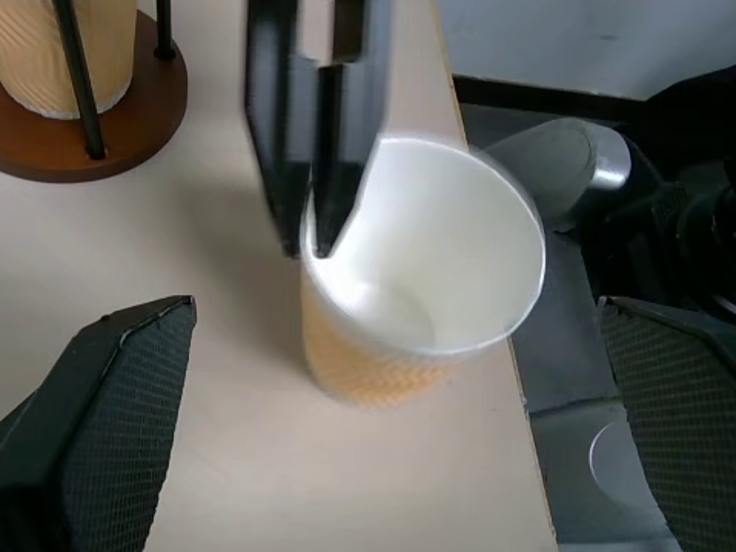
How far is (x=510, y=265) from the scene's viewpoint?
19.9 cm

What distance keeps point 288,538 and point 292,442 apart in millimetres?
35

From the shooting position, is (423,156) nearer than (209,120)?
Yes

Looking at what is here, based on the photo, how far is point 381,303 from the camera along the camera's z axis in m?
0.255

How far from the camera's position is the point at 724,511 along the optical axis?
7.5cm

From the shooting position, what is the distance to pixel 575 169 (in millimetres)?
455

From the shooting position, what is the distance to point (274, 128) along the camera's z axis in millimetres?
144

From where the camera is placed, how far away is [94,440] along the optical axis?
2.52 inches

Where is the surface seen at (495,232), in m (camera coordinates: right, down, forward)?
(0.043, -0.014, 0.206)

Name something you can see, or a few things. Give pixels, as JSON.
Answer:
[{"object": "wire cup holder", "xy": [71, 129]}]

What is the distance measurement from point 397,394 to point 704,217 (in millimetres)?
268

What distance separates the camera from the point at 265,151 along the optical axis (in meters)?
0.145

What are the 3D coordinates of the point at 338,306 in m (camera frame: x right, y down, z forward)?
(-0.008, 0.008, 0.157)

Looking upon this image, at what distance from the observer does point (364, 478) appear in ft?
0.775

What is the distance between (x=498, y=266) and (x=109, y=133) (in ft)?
0.584

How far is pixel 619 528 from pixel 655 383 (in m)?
0.375

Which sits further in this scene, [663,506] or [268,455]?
[268,455]

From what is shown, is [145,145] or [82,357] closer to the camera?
[82,357]
